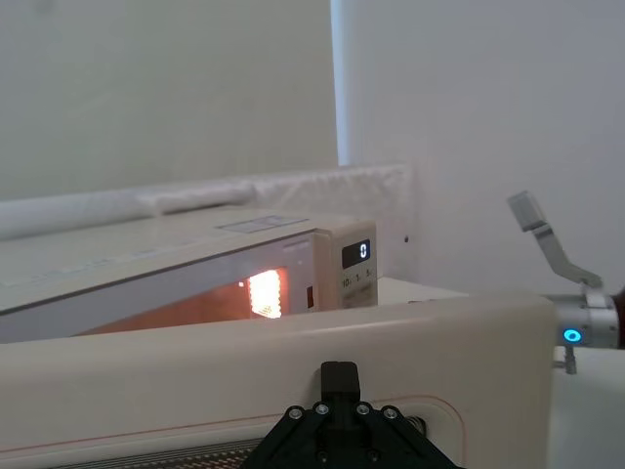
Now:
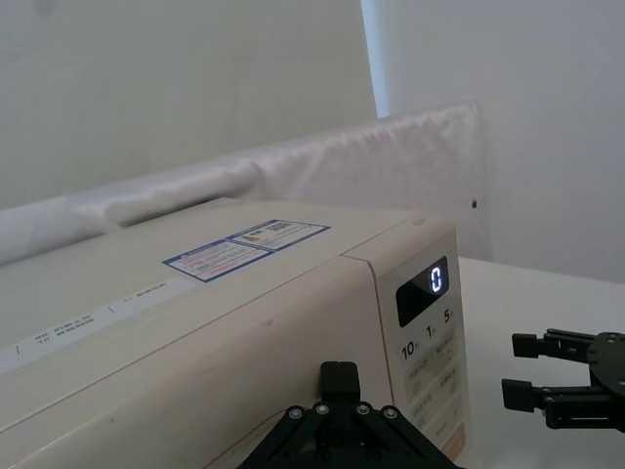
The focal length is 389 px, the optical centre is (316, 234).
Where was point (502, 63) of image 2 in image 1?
[431, 138]
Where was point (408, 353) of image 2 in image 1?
[345, 284]
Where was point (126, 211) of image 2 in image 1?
[168, 204]
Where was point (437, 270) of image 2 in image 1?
[364, 245]
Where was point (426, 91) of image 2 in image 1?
[377, 150]
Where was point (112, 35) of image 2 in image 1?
[162, 85]
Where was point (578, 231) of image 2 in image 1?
[478, 265]
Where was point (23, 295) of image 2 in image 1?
[136, 235]
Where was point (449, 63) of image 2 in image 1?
[395, 132]
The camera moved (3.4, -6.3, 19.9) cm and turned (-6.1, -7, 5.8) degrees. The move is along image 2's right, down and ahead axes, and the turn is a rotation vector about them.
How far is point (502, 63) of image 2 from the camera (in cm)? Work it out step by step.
Same point in image 1: (431, 138)
Lens distortion: small
With the camera's turn undone = (431, 138) rotated by (6.1, 7, -5.8) degrees = (476, 73)
Shift in x = 476 - 502 = -26 px
Pixels from centre = 476 - 316 = 160 px
Depth = (focal length · move right - pixels from centre · move ahead) / shift = (389 · 3.4 - 160 · 19.9) / (-26) = (1322.6 - 3184) / (-26) = -1861.4 / (-26) = 71.6 cm
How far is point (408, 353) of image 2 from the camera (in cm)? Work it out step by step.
Same point in image 1: (345, 284)
Lens distortion: small
With the camera's turn undone = (345, 284) rotated by (6.1, 7, -5.8) degrees = (396, 237)
Shift in y = 237 - 353 = -116 px
Pixels from centre = 237 - 234 = 3 px
Depth = (focal length · move down - pixels from centre · move ahead) / shift = (389 · (-6.3) - 3 · 19.9) / (-116) = (-2450.7 - 59.7) / (-116) = -2510.4 / (-116) = 21.6 cm
